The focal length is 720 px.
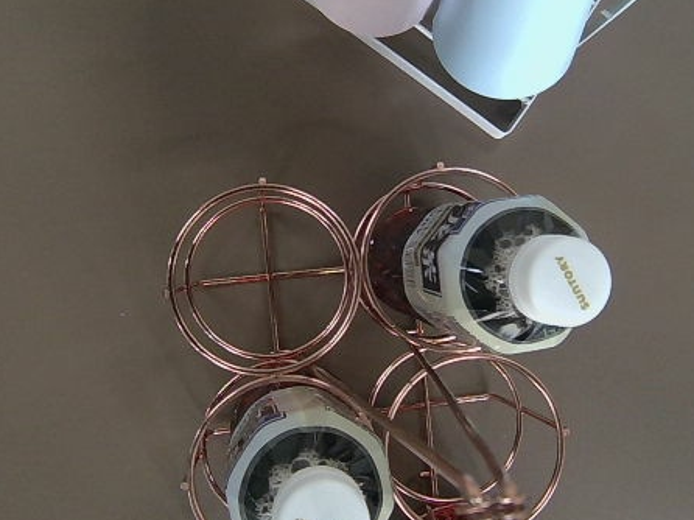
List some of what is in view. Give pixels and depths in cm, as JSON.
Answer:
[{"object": "coiled handle", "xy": [492, 516], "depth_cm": 26.3}]

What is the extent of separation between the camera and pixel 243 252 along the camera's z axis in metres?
0.443

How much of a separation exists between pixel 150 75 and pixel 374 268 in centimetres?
18.5

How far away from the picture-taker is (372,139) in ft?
1.484

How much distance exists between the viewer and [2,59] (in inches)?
17.07

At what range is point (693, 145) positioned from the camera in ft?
1.543

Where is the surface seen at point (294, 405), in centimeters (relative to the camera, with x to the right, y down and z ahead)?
(-2.0, 5.7, 28.3)

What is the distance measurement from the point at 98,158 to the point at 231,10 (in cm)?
12.1

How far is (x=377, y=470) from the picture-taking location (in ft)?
0.869

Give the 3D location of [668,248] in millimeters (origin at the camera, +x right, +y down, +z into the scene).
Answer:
(210, -8, 467)

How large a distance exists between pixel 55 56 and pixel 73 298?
0.145m

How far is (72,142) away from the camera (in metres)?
0.436

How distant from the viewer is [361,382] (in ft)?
1.470

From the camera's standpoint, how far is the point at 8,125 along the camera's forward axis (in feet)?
1.420

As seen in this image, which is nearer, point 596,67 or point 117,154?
point 117,154

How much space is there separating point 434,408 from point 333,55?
0.753ft

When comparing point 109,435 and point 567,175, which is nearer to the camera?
point 109,435
